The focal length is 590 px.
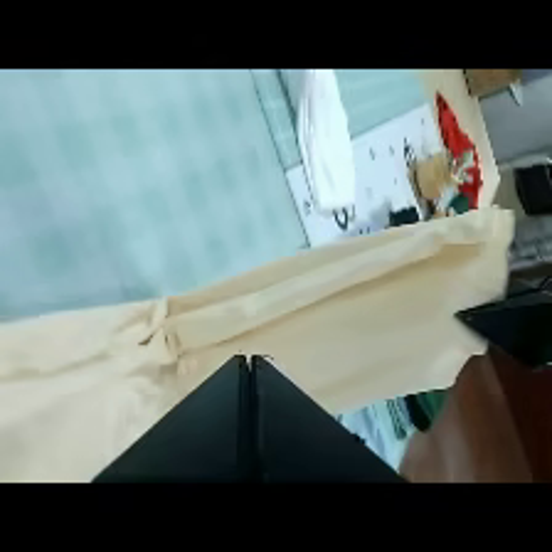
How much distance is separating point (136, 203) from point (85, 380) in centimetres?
20.1

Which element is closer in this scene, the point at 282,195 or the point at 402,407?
the point at 282,195

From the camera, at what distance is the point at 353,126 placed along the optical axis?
1.206 meters

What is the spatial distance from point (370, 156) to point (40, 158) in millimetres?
873

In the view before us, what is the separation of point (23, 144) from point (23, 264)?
104mm

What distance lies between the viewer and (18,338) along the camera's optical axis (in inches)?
17.70

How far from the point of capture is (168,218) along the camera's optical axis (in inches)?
25.42

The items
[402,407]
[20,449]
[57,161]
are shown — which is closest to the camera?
[20,449]

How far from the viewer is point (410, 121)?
1.579 meters

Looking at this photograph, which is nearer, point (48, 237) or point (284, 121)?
point (48, 237)

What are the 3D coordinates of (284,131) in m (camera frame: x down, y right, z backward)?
(-0.239, 0.043, -0.922)

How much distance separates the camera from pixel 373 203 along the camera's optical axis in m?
1.204

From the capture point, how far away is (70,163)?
0.540 m

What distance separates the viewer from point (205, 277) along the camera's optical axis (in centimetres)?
68.3

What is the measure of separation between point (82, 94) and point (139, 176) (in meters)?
0.096

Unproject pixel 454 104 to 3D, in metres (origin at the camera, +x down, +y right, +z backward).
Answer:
(-0.647, 0.707, -2.116)

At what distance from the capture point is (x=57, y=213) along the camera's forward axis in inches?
20.50

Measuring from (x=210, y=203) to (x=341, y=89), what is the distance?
1.953 ft

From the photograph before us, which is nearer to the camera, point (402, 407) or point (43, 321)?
point (43, 321)

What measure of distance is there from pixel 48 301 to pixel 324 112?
63.2 centimetres

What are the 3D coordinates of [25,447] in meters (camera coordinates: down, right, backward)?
(0.121, -0.172, -0.441)

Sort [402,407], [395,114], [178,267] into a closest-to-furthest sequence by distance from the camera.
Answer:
[178,267], [402,407], [395,114]

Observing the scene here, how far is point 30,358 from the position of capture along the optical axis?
45.6 cm
